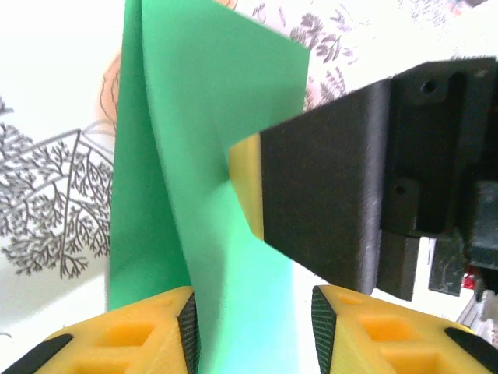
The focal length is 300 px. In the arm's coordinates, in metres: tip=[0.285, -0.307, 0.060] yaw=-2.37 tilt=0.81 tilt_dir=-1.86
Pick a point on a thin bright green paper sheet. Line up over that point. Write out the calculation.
Thin bright green paper sheet: pixel (210, 78)
Spot straight below the gripper: (188, 265)
Offset right in the picture ≈ 0.014 m
Offset up in the picture ≈ 0.077 m
Picture right, in the arm's axes = (cos(yaw), sin(yaw)) = (cos(-2.37), sin(-2.37)) = (-0.717, -0.697)
Picture up, in the arm's axes = (-sin(yaw), cos(yaw)) = (0.697, -0.717)
Move = offset right * picture right + offset up * picture up = 0.014 * (-0.717, -0.697) + 0.077 * (0.697, -0.717) = (0.044, -0.065) m
New position = tip + move = (0.285, -0.307) + (0.044, -0.065) = (0.329, -0.372) m
Length of the move = sqrt(0.044^2 + (-0.065)^2) = 0.078 m
Already lined up (within 0.02 m)? 0.078 >= 0.02, so no
